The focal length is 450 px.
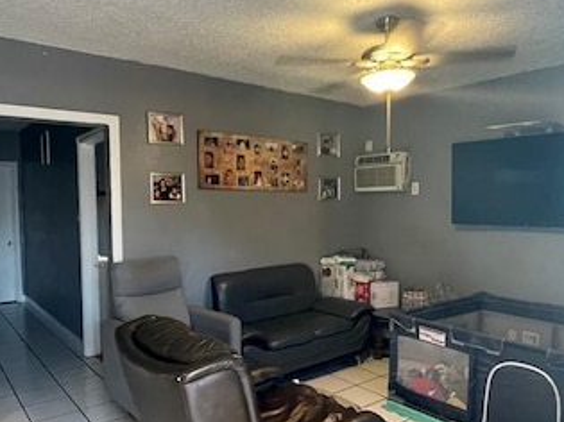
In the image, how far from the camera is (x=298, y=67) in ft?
11.9

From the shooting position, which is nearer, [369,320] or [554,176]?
[554,176]

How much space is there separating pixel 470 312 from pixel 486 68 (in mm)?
1981

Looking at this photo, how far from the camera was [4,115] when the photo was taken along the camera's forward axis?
3049 mm

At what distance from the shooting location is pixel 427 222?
4.41m

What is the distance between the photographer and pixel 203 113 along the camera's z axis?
393 centimetres

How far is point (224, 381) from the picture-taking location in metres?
1.39

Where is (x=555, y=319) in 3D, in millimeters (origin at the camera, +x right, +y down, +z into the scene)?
(2056, 822, 3339)

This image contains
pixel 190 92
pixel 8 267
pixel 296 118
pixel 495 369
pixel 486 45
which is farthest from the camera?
pixel 8 267

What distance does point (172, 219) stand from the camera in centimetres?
380

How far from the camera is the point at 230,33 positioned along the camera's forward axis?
9.65 feet

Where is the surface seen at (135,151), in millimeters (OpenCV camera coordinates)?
(-1148, -458, 3586)

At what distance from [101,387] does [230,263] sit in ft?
4.75

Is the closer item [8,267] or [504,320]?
[504,320]

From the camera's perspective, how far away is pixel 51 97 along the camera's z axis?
10.5 ft

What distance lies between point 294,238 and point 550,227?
88.5 inches

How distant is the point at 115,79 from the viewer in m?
3.47

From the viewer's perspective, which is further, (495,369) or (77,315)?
(77,315)

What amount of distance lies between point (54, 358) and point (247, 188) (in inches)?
94.9

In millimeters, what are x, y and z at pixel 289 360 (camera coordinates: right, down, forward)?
(58, 1166, 3451)

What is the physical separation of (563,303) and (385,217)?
1.86 m

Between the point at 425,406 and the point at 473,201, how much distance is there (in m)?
1.81

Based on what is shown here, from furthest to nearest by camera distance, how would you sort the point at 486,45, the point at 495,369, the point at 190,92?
the point at 190,92
the point at 486,45
the point at 495,369
